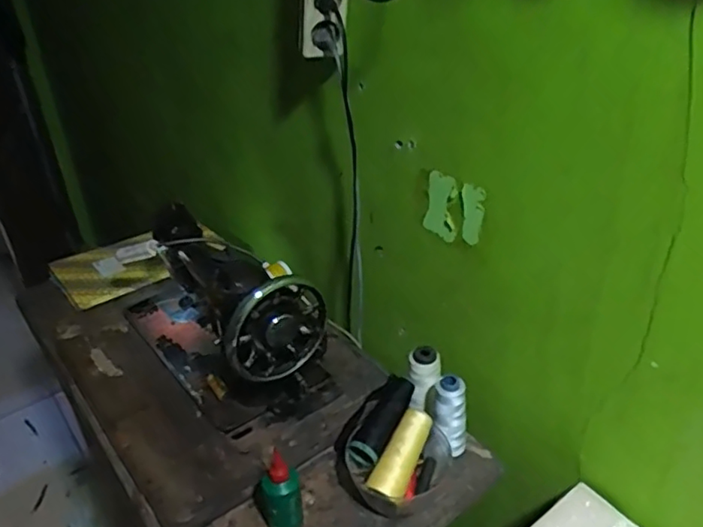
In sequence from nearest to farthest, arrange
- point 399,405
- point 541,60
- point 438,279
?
1. point 541,60
2. point 399,405
3. point 438,279

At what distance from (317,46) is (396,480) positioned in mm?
527

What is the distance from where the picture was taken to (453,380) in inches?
28.49

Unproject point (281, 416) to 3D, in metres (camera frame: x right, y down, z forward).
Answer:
(-0.094, 0.206, 0.809)

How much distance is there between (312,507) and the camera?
0.714 m

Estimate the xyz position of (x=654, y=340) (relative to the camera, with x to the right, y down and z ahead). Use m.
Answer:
(0.290, 0.074, 0.576)

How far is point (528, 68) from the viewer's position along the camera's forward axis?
1.909ft

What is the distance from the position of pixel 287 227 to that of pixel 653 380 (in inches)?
27.78

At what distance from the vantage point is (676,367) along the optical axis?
56.7 centimetres

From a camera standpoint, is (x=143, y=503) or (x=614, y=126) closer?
(x=614, y=126)

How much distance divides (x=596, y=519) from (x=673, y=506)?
95 mm

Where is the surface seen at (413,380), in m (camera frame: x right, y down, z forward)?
(0.080, 0.150, 0.773)

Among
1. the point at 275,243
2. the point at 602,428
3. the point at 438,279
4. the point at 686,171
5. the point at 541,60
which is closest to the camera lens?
the point at 686,171

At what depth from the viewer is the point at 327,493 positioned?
73.0 centimetres

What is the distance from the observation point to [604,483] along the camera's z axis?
67.4 centimetres

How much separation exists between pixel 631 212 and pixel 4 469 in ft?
6.115

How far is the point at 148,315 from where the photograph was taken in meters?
1.007

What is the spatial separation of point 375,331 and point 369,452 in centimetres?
29.1

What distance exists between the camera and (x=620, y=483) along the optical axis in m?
0.654

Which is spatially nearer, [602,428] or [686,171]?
[686,171]

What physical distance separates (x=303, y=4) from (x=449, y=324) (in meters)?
0.449

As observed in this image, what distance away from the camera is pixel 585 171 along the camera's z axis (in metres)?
0.567
